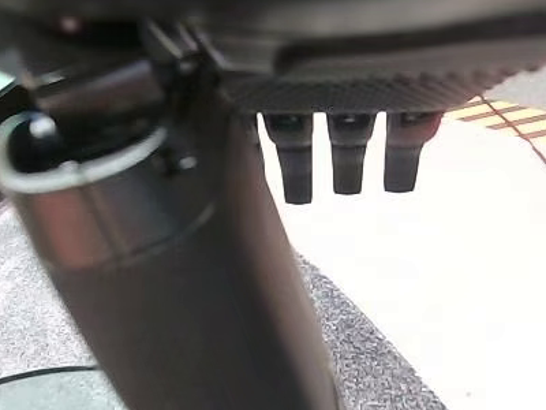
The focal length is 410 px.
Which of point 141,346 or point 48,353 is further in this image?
point 48,353

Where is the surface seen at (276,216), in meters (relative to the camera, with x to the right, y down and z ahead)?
(0.001, 0.002, 0.072)

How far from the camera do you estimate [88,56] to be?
0.170 ft

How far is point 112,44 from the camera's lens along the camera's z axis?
0.172ft

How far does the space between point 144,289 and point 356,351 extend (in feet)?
1.445

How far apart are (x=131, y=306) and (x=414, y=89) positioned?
53 millimetres

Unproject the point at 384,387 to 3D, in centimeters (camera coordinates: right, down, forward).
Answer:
(11.6, 18.9, 40.9)

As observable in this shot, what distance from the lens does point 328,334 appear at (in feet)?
1.603

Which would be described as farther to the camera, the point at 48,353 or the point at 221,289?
the point at 48,353

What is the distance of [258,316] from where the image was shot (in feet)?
0.220

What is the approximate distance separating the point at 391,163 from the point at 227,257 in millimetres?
83

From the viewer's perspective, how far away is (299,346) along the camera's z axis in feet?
0.245

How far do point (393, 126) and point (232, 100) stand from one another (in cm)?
6.0

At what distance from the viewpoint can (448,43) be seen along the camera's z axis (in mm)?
52

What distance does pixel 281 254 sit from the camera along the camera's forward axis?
72 millimetres

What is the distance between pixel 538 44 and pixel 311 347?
0.202 ft

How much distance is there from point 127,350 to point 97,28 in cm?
4.4

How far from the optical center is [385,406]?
0.393 metres

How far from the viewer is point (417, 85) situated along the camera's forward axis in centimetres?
6.1

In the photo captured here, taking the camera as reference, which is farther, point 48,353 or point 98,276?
point 48,353

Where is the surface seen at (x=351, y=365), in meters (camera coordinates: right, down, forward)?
(0.088, 0.179, 0.443)
